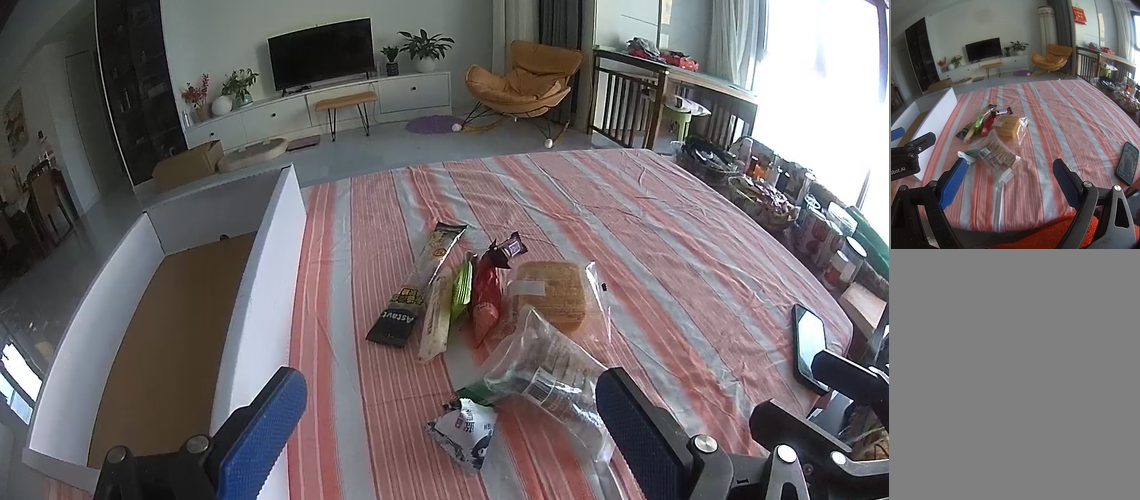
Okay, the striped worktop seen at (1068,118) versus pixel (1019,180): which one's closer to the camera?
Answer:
pixel (1019,180)
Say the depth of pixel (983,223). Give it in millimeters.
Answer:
177 millimetres
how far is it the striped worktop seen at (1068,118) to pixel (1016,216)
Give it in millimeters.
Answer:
361 millimetres
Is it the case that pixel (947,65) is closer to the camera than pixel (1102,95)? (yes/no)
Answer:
no
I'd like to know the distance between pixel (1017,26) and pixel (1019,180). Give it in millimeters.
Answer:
3146 millimetres
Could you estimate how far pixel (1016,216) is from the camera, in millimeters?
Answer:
190 millimetres
